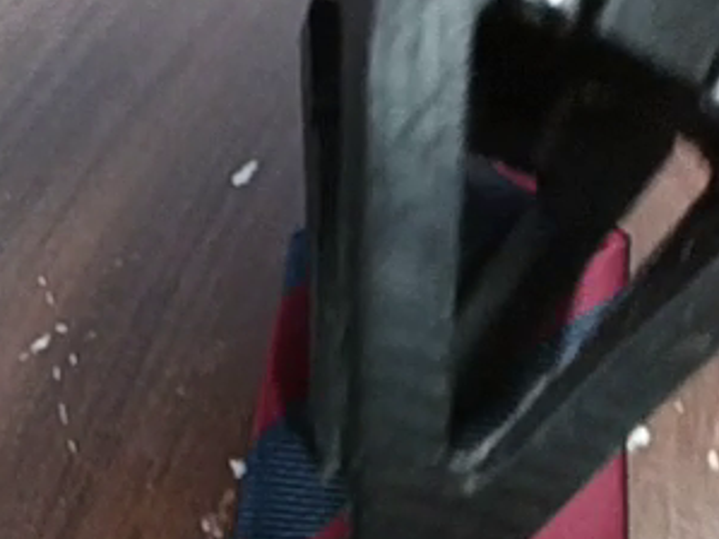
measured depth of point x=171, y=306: 16 cm.
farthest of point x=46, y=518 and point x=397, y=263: Point x=46, y=518.
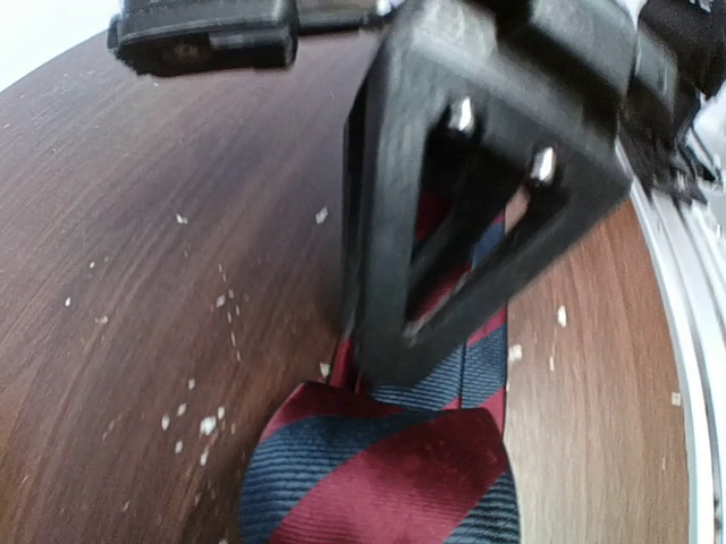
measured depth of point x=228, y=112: 23 cm.
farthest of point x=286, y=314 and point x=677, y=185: Point x=677, y=185.
